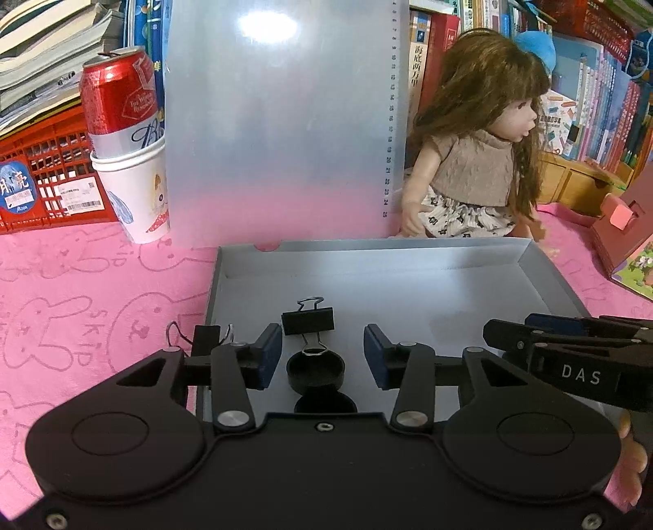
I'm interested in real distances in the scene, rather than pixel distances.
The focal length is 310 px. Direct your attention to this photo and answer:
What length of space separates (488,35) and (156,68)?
30.5 cm

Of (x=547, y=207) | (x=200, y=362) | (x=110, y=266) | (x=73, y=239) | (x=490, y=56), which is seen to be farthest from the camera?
(x=547, y=207)

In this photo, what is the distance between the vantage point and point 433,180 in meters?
0.30

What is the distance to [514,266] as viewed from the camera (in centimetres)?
27.2

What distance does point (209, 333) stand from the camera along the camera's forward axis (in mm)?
157

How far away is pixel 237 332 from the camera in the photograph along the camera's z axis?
7.62 inches

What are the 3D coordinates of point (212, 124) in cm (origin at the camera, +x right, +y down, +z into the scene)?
(-9.7, -11.4, 23.3)

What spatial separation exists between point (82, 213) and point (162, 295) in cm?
18.5

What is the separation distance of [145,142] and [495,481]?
0.912 ft

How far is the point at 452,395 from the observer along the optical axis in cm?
16.9

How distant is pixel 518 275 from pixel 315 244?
8.19 inches

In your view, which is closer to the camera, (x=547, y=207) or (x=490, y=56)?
(x=490, y=56)

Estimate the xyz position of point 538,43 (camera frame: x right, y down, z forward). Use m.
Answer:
(0.279, -0.278, 0.246)

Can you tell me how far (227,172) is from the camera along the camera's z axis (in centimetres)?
25.1

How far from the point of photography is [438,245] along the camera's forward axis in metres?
0.24

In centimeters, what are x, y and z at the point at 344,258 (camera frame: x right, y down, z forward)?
(1.5, 0.2, 23.5)

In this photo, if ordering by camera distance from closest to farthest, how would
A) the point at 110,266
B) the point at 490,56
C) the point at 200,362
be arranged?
the point at 200,362, the point at 490,56, the point at 110,266

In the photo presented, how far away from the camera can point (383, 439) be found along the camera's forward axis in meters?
0.05

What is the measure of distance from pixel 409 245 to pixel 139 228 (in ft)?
0.80

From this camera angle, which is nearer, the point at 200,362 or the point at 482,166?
the point at 200,362

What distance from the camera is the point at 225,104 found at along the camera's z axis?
0.751 feet

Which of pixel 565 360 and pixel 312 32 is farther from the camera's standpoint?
pixel 312 32

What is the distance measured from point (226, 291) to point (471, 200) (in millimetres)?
255
